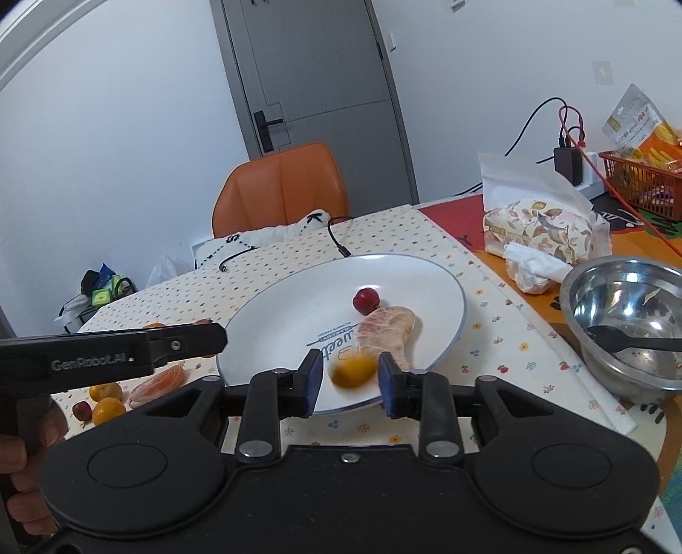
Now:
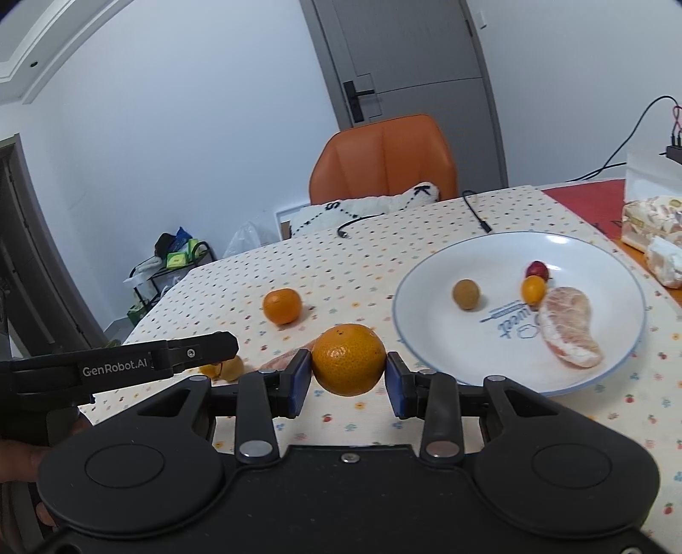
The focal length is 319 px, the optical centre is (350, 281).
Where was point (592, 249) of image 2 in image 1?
[427, 265]
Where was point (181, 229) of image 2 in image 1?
[104, 266]
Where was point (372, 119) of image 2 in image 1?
[281, 148]
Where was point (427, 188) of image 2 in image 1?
[319, 216]
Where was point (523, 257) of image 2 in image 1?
[360, 280]
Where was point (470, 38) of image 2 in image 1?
[381, 61]
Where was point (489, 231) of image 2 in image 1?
[347, 256]
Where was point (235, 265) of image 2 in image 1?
[134, 302]
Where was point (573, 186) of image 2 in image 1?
[456, 200]
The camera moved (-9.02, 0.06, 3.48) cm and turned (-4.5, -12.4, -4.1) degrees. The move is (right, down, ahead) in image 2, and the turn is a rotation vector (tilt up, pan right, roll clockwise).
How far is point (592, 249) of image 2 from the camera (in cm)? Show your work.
In image 1: (427, 265)
Lens distortion: too large to triangulate
Depth ~ 23.0 cm
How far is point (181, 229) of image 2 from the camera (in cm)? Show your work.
In image 1: (104, 266)
Lens distortion: too large to triangulate
Depth ~ 181.7 cm
